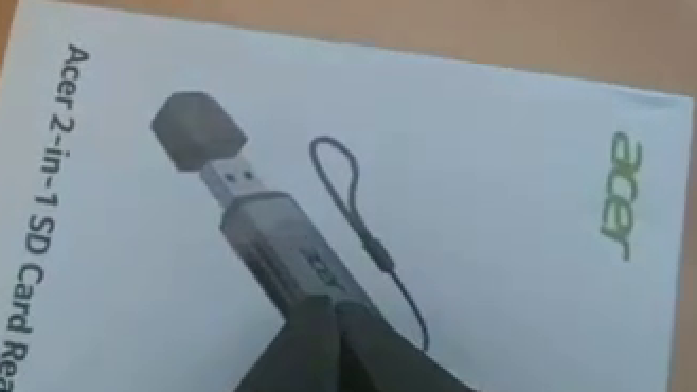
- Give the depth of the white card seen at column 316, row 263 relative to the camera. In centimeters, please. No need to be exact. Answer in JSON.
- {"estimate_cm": 11}
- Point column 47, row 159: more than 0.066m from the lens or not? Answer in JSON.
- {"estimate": true}
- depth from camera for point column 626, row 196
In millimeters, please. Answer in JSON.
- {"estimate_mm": 117}
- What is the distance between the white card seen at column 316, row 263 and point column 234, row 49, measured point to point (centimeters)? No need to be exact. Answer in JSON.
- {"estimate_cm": 4}
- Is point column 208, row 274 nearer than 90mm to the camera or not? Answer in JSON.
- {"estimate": false}
